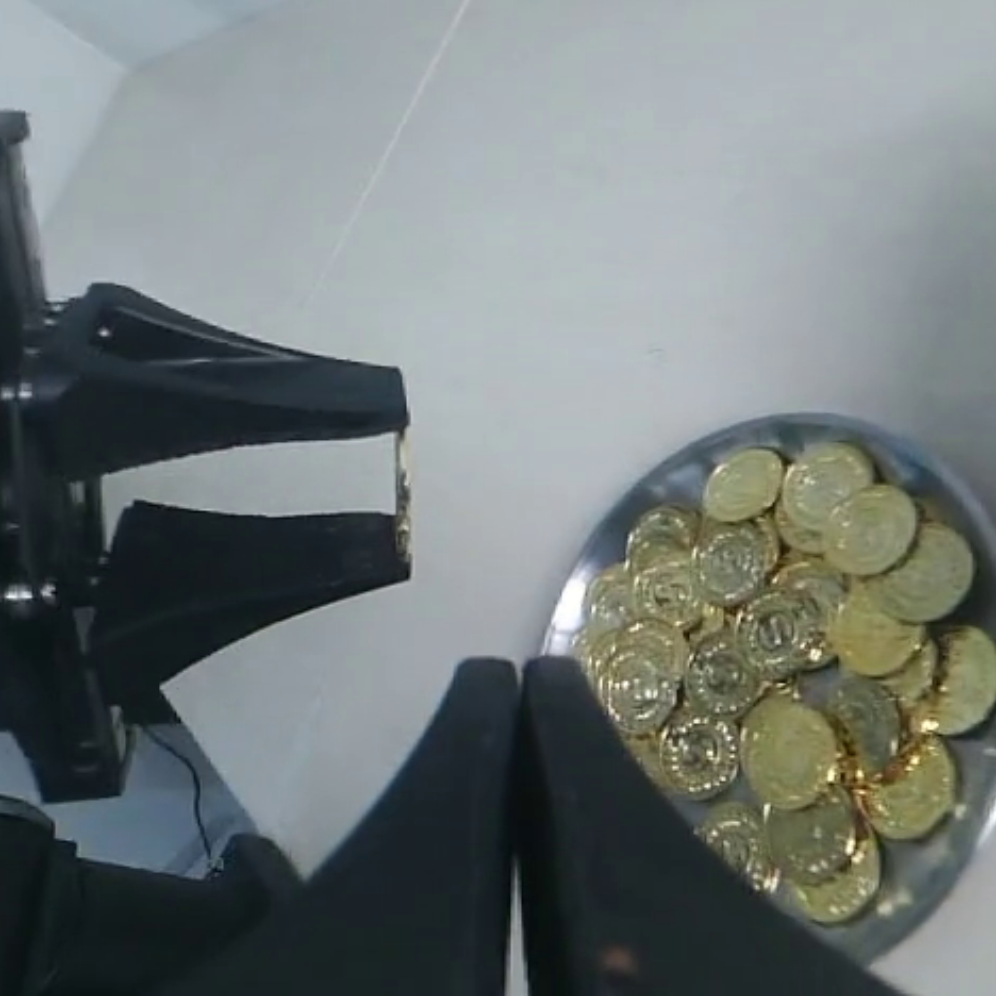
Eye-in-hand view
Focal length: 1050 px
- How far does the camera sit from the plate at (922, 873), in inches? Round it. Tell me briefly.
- The plate at (922, 873) is at a depth of 12 in.
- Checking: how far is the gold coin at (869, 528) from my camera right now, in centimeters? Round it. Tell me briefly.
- The gold coin at (869, 528) has a depth from the camera of 36 cm.
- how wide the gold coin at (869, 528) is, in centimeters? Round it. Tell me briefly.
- A gripper closing on the gold coin at (869, 528) needs an opening of about 3 cm.
